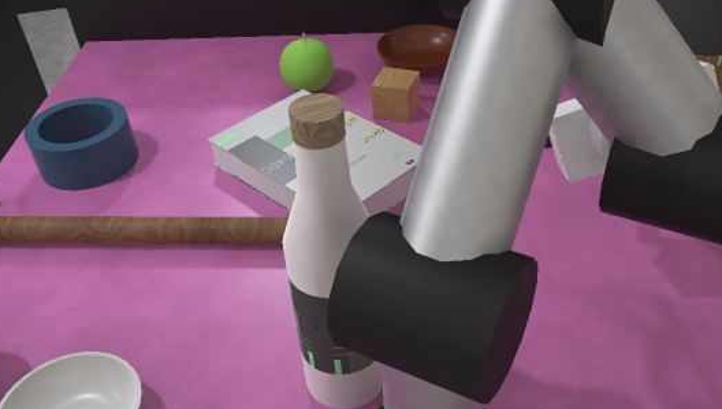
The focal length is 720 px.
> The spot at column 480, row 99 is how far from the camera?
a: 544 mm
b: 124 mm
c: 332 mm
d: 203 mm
c
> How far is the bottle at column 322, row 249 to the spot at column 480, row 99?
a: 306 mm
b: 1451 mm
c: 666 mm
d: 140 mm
d
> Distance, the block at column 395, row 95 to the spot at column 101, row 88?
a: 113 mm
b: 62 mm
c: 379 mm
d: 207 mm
c
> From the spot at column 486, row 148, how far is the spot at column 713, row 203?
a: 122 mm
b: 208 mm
a
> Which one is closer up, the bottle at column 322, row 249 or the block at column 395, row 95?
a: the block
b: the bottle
b
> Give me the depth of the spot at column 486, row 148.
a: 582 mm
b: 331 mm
b
